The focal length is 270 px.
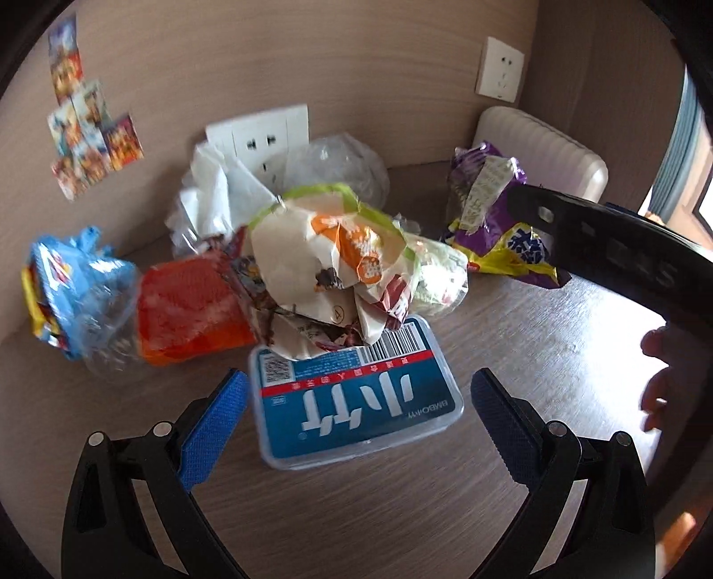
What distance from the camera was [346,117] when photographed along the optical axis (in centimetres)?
21.2

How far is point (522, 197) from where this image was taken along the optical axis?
0.335ft

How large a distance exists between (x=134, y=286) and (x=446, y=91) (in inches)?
13.20

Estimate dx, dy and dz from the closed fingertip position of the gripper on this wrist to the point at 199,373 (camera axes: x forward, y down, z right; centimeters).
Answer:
(0.2, 0.8, -8.9)

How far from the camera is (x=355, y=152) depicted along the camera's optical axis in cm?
20.5

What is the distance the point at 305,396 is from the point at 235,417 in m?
0.03

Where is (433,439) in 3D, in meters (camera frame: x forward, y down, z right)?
(0.119, 0.070, 0.038)

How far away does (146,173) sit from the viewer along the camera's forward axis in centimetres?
15.5

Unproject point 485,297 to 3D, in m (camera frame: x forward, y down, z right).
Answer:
(0.177, 0.000, 0.089)

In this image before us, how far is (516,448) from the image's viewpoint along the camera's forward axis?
0.215 feet

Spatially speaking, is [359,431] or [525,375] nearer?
[359,431]

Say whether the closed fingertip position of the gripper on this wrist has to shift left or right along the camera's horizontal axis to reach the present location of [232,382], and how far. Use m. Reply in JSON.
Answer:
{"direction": "left", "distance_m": 0.048}

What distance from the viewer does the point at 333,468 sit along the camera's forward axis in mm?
109

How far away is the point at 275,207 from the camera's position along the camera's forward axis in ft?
0.26

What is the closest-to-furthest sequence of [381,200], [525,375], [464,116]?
[525,375]
[381,200]
[464,116]

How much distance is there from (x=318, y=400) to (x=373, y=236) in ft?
0.21

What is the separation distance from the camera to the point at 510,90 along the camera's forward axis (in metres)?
0.25

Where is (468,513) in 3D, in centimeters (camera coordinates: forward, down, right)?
(9.4, 10.4, 5.4)

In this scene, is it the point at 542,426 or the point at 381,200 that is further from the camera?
the point at 381,200

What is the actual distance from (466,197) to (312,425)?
0.15 metres

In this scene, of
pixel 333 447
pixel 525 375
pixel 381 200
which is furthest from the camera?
pixel 381 200

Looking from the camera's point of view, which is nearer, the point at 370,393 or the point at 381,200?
the point at 370,393

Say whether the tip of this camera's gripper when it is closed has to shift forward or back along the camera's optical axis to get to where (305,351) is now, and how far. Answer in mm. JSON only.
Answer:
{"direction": "back", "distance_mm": 33}

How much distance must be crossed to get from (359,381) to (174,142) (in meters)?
0.21

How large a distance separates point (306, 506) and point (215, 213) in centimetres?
17.6

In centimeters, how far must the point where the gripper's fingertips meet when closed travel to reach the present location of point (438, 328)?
6.0

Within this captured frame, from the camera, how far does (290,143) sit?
20.0 cm
